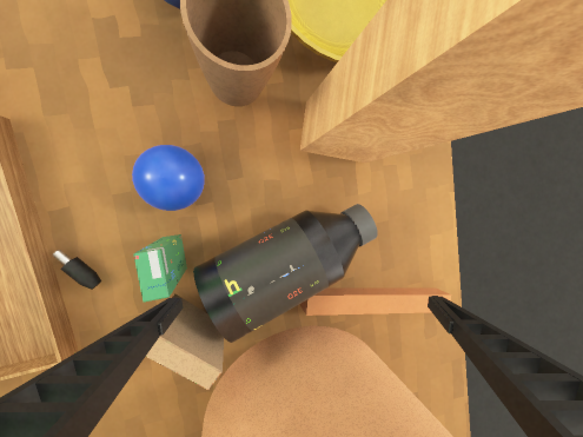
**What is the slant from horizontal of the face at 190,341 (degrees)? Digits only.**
90

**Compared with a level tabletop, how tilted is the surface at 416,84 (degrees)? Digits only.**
90

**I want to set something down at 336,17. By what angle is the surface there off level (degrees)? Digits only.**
0

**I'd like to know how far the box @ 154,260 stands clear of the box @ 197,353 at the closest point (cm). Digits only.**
1.8

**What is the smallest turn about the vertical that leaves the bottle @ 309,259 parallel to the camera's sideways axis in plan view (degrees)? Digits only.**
26

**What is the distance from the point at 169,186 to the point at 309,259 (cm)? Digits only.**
9.5

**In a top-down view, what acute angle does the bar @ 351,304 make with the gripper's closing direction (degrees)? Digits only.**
5

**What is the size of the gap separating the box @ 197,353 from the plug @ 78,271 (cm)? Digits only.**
4.5

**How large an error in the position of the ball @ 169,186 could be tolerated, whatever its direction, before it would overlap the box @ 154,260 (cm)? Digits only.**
1.9

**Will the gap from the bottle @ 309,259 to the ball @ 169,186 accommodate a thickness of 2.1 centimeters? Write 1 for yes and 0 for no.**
1

